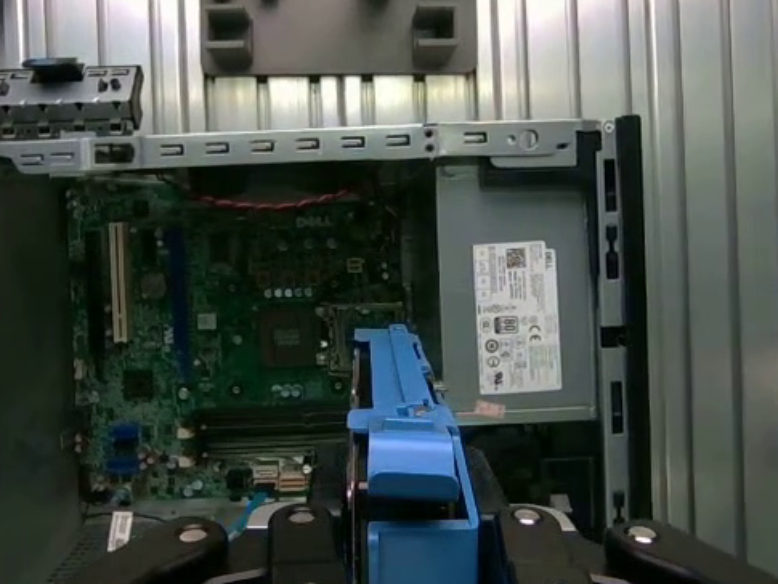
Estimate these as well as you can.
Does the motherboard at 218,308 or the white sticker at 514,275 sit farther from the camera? the motherboard
